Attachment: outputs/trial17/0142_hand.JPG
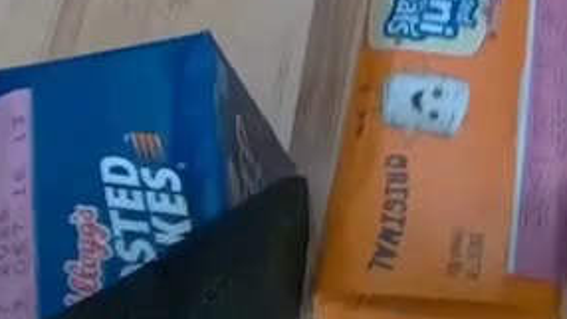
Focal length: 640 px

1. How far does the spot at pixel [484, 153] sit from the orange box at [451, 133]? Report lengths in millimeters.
6 mm
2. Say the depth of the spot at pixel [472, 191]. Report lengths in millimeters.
96 mm
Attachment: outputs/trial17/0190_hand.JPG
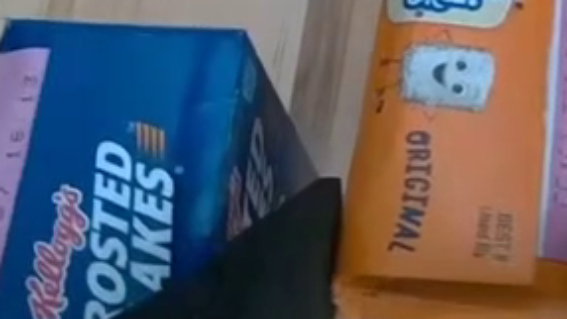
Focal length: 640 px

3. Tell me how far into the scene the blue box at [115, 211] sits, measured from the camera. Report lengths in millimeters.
100 mm
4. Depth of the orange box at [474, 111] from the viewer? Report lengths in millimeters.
92 mm
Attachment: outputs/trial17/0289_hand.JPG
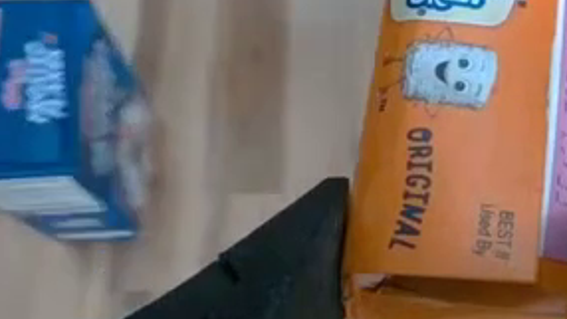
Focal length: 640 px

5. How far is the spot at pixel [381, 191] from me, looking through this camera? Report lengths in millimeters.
93 mm
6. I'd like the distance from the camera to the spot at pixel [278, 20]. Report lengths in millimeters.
393 mm
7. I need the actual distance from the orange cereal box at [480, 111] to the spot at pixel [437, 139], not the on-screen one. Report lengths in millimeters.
8 mm
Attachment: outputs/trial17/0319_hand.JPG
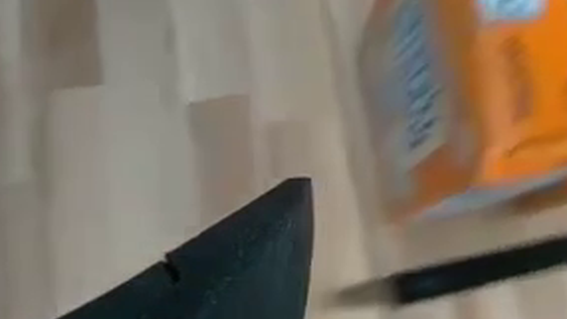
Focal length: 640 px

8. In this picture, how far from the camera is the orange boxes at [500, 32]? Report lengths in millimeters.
132 mm
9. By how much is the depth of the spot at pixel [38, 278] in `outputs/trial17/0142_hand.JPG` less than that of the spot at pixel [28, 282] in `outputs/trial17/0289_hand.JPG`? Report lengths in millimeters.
246 mm
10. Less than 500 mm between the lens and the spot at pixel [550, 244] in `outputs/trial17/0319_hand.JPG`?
yes
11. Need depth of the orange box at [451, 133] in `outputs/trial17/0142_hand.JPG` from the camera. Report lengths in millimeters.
99 mm
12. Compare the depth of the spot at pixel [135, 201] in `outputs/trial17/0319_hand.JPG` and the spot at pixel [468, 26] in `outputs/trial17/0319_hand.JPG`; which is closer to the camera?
the spot at pixel [468, 26] in `outputs/trial17/0319_hand.JPG`
